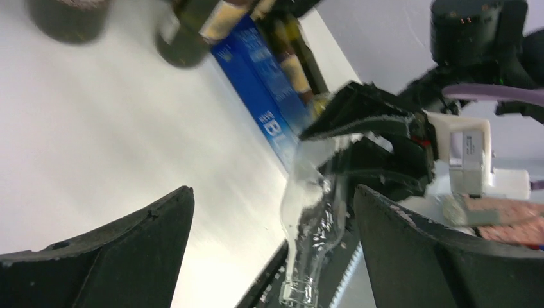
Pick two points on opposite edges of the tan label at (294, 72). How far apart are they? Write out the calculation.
Real size ≈ 6.3 cm
Edge pixels: (287, 58), (304, 92)
Size in pixels = √((304 - 287)² + (92 - 58)²) = 38 px
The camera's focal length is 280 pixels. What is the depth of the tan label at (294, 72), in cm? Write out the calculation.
Depth = focal length × real size / size in pixels = 280 × 6.3 / 38 = 46.4 cm
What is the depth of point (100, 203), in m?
0.29
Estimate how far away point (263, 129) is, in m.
0.45
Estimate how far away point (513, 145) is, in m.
0.68
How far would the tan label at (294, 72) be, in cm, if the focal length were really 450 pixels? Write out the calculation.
Depth = focal length × real size / size in pixels = 450 × 6.3 / 38 = 74.6 cm
